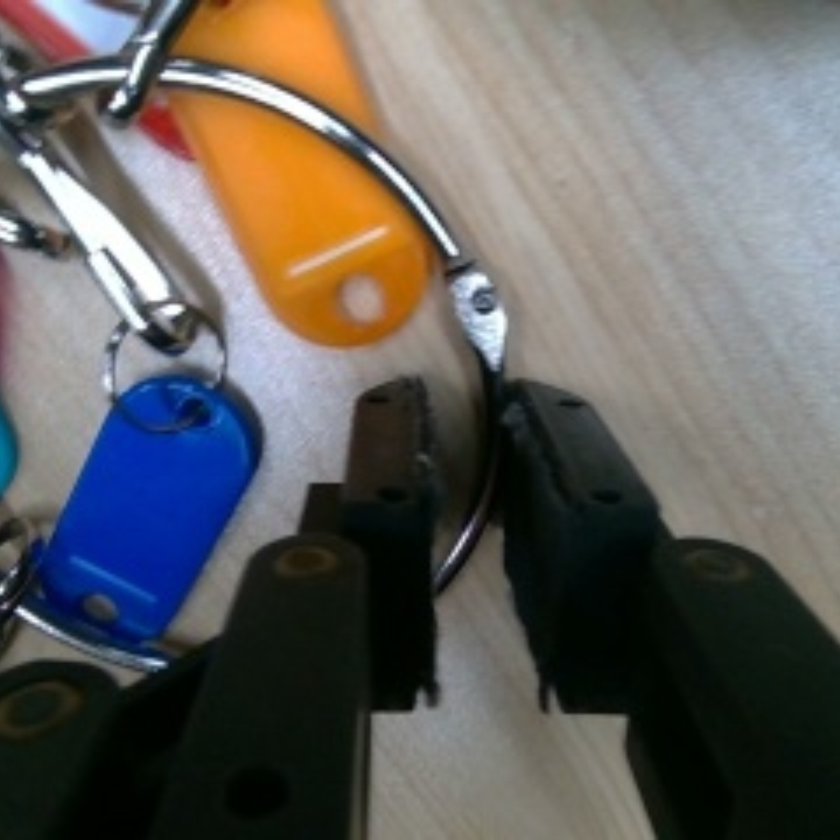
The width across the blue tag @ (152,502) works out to 2.2 centimetres.
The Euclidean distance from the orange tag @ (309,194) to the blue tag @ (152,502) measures 5.0 centimetres.
